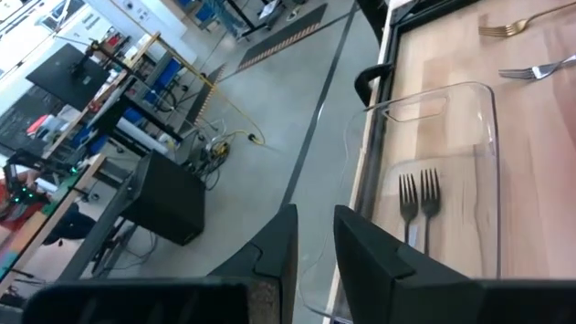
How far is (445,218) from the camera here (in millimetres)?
345

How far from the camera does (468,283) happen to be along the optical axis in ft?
0.123

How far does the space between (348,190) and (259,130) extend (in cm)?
229.9

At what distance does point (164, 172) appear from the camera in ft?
7.714

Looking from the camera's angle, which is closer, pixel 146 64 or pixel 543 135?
pixel 543 135

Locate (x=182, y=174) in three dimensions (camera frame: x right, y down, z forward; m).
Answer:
(-0.899, 0.109, 2.513)

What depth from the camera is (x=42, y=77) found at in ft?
7.481

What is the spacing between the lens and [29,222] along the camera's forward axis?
7.395 ft

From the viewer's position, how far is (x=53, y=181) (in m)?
2.666

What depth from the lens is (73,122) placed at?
447.1 centimetres

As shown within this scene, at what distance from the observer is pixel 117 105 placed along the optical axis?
2864 millimetres

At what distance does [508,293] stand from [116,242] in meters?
3.059

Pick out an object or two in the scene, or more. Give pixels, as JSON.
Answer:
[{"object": "clear bin", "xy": [469, 135]}]

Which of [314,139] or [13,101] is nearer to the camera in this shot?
[314,139]

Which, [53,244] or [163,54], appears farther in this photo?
[163,54]

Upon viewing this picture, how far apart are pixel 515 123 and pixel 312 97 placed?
2.148m

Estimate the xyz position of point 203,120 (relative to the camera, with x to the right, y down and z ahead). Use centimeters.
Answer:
(-107.4, -51.9, 375.5)

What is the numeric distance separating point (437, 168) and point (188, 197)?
2252 millimetres
